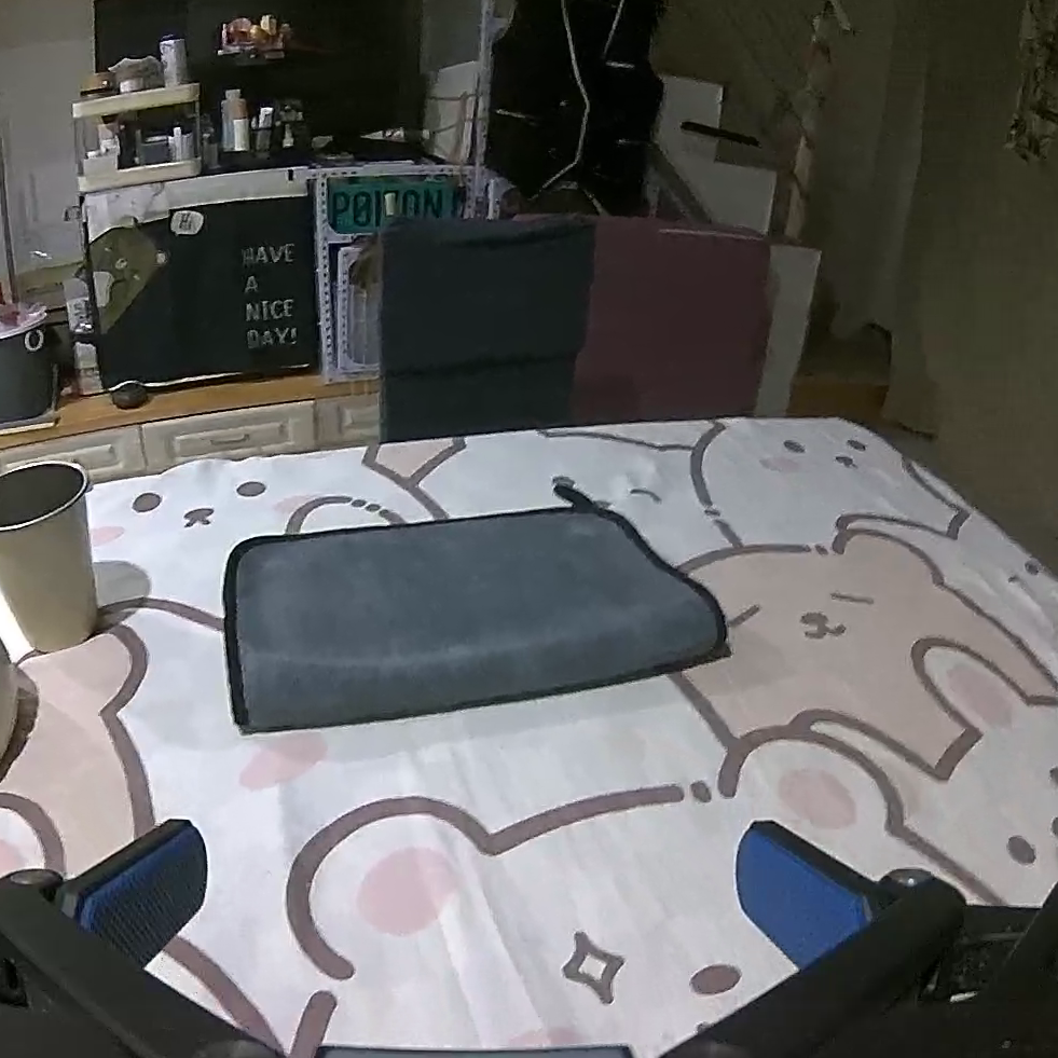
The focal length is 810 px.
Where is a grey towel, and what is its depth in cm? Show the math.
Location: (462, 614)
Opposite edges: (224, 648), (675, 567)
Size in the image = √((675 − 224)² + (648 − 567)²) = 458 px
Actual size ≈ 30.6 cm
Depth = focal length × actual size / size in the image = 810 × 30.6 / 458 = 54.1 cm
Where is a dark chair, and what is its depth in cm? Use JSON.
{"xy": [484, 328], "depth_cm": 128.5}
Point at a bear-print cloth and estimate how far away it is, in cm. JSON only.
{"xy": [850, 631], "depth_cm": 53.7}
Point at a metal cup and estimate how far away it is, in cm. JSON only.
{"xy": [32, 564], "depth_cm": 43.3}
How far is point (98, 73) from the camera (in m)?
1.559
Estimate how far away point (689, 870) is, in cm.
38.1
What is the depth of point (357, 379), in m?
2.164
